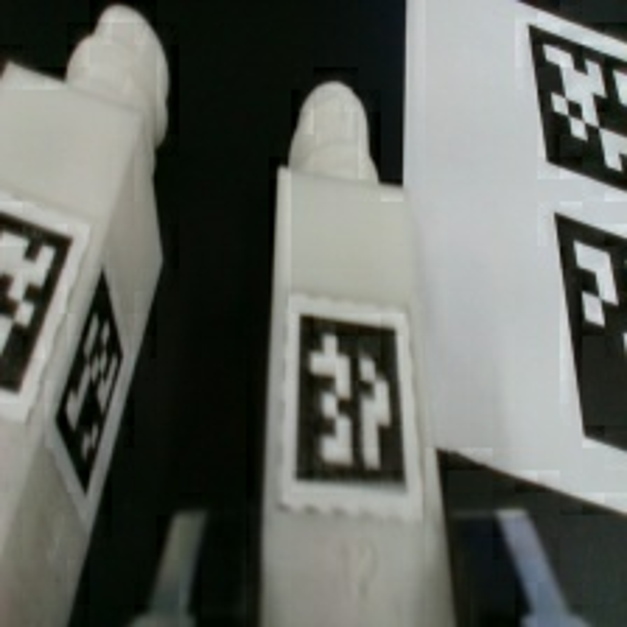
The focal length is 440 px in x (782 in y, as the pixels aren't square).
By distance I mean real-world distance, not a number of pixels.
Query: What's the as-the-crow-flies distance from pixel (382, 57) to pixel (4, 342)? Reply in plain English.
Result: Going straight from pixel (382, 57) to pixel (4, 342) covers 13.3 cm.
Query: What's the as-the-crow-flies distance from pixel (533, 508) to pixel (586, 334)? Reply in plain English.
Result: Going straight from pixel (533, 508) to pixel (586, 334) covers 4.2 cm.
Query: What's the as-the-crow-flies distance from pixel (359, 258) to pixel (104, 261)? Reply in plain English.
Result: Going straight from pixel (359, 258) to pixel (104, 261) covers 5.0 cm.
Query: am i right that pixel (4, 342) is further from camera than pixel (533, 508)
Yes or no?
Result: no
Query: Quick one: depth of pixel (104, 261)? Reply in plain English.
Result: Measured from the camera, pixel (104, 261) is 8.8 cm away.
